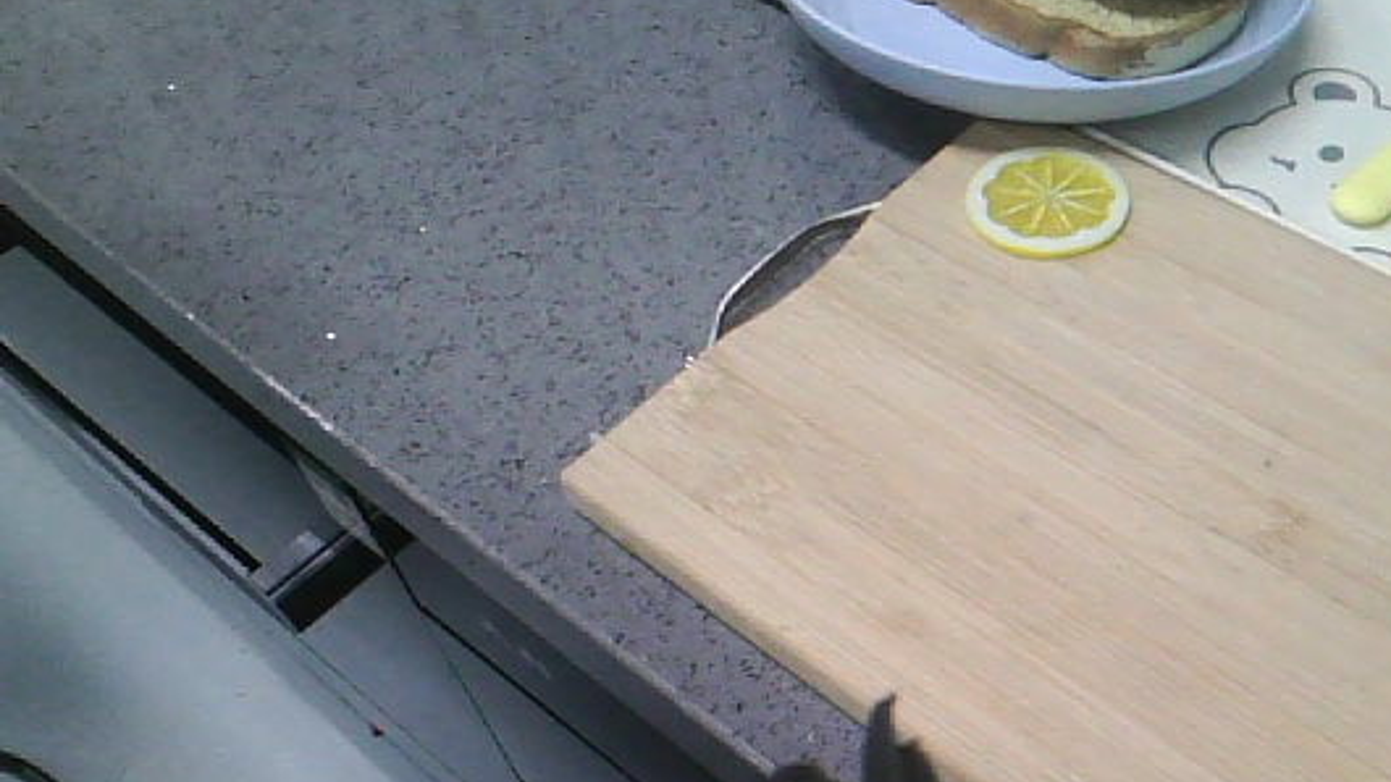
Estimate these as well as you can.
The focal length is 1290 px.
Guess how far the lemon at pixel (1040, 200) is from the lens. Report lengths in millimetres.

468 millimetres

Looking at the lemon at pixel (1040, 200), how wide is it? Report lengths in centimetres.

5.8 centimetres

